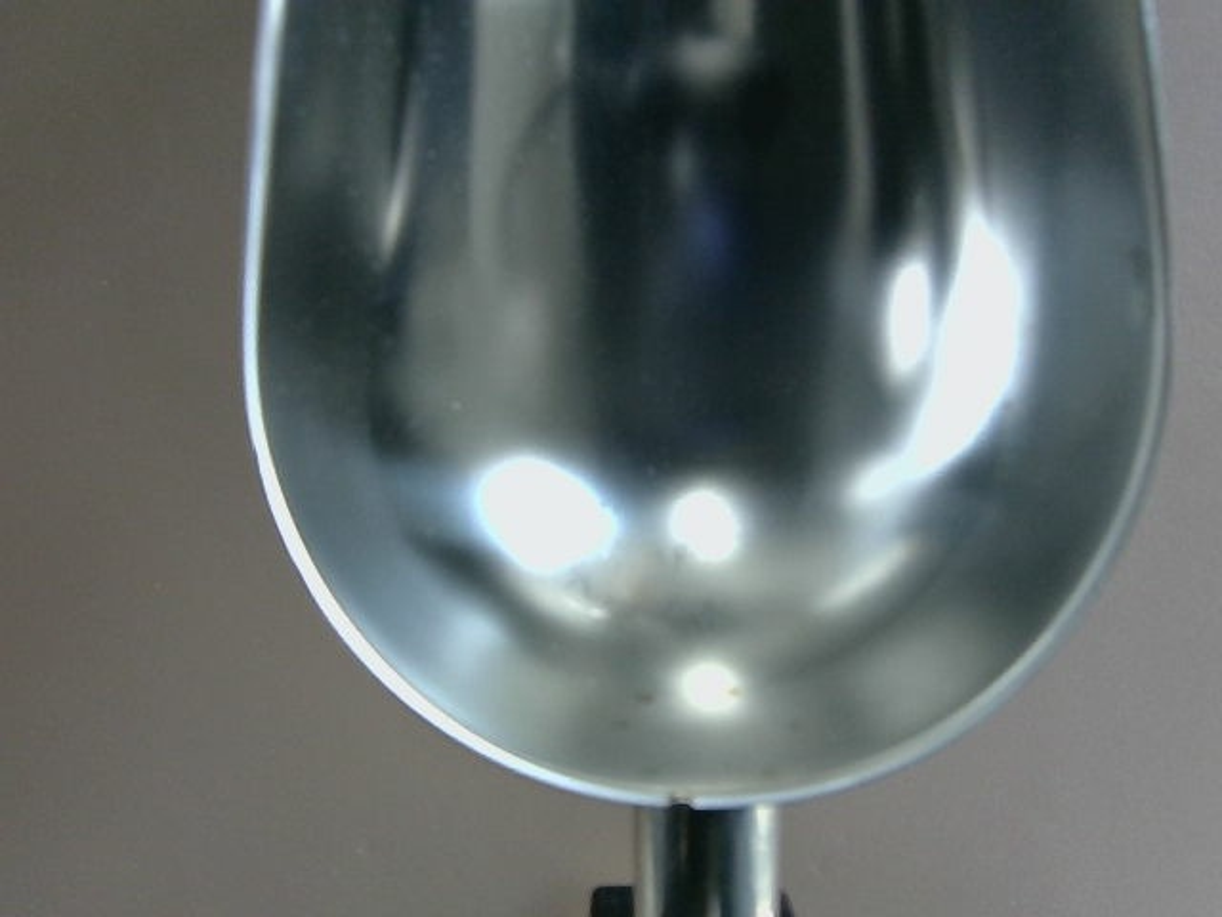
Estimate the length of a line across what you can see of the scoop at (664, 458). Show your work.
Actual span ≈ 10.4 cm
Opposite edges: (256, 458), (1152, 458)
Apparent span = 1152 - 256 = 896 px
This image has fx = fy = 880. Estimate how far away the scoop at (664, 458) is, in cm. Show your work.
Distance = focal length · actual span / apparent span = 880 · 10.4 / 896 = 10.2 cm
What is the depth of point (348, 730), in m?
0.35
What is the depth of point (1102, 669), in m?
0.34
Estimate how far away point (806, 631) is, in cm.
9.7
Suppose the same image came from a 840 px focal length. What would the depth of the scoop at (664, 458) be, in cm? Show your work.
Distance = focal length · actual span / apparent span = 840 · 10.4 / 896 = 9.8 cm
